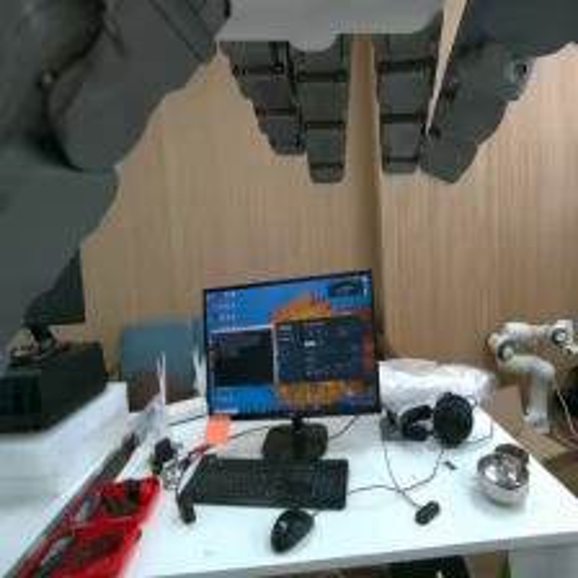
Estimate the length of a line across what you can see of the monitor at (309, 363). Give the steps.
True size ≈ 53.2 cm
Edge pixels: (208, 370), (375, 359)
Size in the image = √((375 - 208)² + (370 - 359)²) = 167 px
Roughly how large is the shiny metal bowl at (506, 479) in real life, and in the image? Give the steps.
True size ≈ 10.5 cm
Edge pixels: (478, 479), (527, 479)
Size in the image = 527 - 478 = 49 px
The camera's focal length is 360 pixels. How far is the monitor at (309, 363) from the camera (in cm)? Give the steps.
Distance from the camera = focal length × true size / size in the image = 360 × 53.2 / 167 = 114.7 cm
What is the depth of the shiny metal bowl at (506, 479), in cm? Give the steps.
Distance from the camera = focal length × true size / size in the image = 360 × 10.5 / 49 = 77.1 cm
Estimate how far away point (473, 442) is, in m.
1.028
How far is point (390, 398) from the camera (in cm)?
113.1
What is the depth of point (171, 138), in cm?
268.6
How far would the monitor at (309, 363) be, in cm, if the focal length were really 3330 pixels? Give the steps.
Distance from the camera = focal length × true size / size in the image = 3330 × 53.2 / 167 = 1060.8 cm
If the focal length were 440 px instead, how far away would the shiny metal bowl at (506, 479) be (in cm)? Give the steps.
Distance from the camera = focal length × true size / size in the image = 440 × 10.5 / 49 = 94.3 cm
